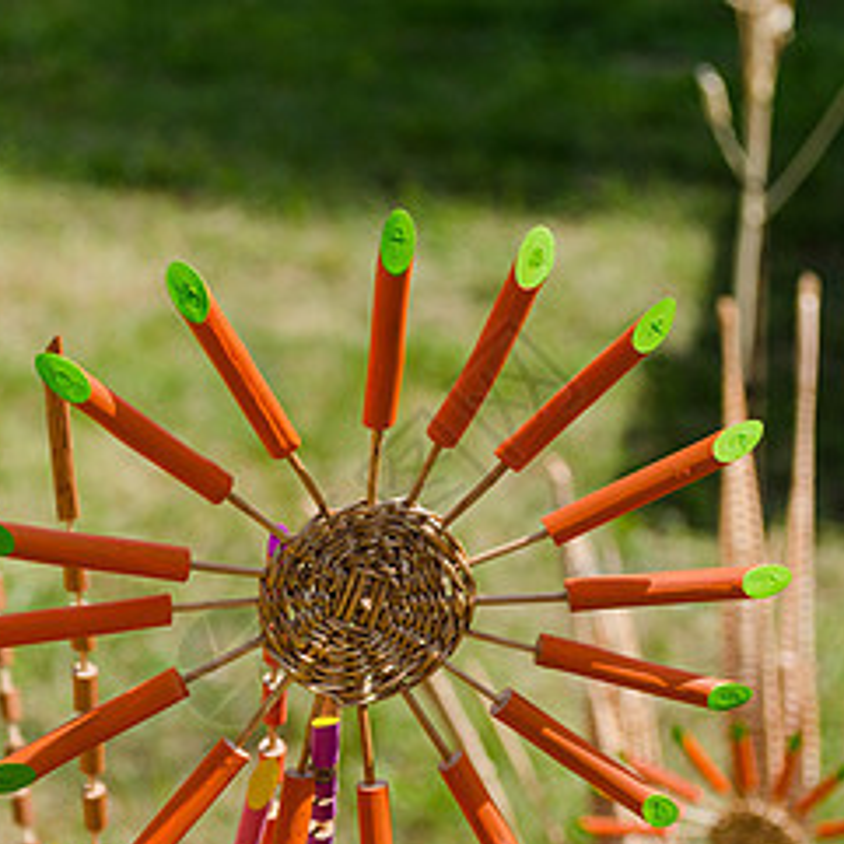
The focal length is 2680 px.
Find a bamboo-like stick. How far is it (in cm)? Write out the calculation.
Pixel: (386, 337)
Endpoints: (369, 502), (400, 208)
Apparent span = √((400 − 369)² + (502 − 208)²) = 296 px
Real span ≈ 7.1 cm
Distance = focal length × real span ÷ apparent span = 2680 × 7.1 ÷ 296 = 64.3 cm
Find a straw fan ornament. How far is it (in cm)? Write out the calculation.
Pixel: (355, 618)
Endpoints: (5, 793), (670, 323)
Apparent span = √((670 − 5)² + (793 − 323)²) = 814 px
Real span ≈ 20.2 cm
Distance = focal length × real span ÷ apparent span = 2680 × 20.2 ÷ 814 = 66.5 cm
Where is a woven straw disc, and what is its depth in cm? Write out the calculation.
Pixel: (365, 600)
Endpoints: (267, 649), (464, 555)
Apparent span = √((464 − 267)² + (649 − 555)²) = 218 px
Real span ≈ 5.4 cm
Distance = focal length × real span ÷ apparent span = 2680 × 5.4 ÷ 218 = 66.4 cm
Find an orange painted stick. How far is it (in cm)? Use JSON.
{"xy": [54, 625], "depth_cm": 63.1}
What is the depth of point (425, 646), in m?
0.671
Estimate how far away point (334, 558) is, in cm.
66.4
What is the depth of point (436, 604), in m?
0.669
